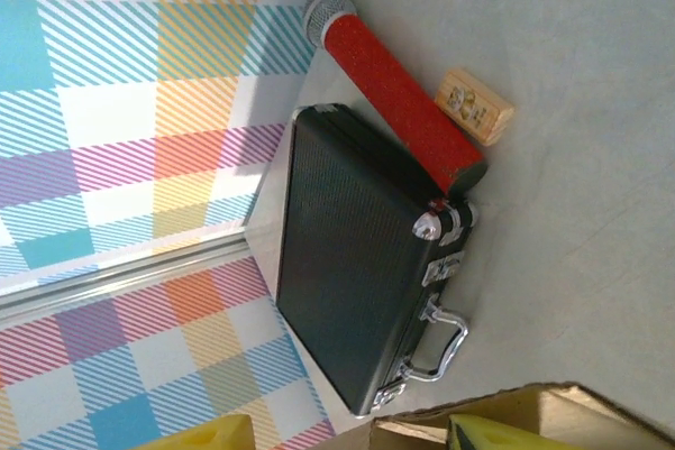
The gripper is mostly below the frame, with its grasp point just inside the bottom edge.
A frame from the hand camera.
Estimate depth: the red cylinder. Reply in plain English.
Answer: It's roughly 0.350 meters from the lens.
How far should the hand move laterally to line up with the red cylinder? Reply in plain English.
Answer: 0.043 meters right, roughly.
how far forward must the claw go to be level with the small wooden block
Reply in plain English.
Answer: 0.269 meters from the fingertips.
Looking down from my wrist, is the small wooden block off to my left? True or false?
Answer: False.
